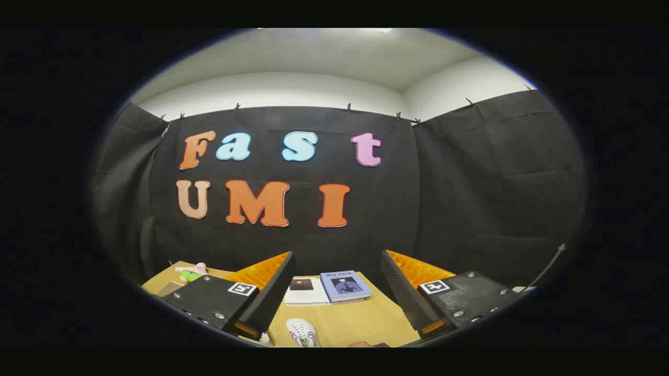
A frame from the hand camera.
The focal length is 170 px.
Along the viewing direction, how far away is the table at (360, 321)?
[A] 14.0 cm
[B] 82.2 cm
[C] 25.3 cm
[D] 45.6 cm
[D] 45.6 cm
How far off is the table at (360, 321) from the spot at pixel (408, 163)?
[A] 108.7 cm
[B] 63.6 cm
[A] 108.7 cm
depth from camera for the spot at pixel (430, 212)
[A] 217.7 cm
[B] 104.0 cm
[B] 104.0 cm
Compute the norm of the vector from the spot at pixel (369, 83) to the spot at pixel (346, 159).
[A] 121.5 cm
[B] 178.8 cm
[B] 178.8 cm
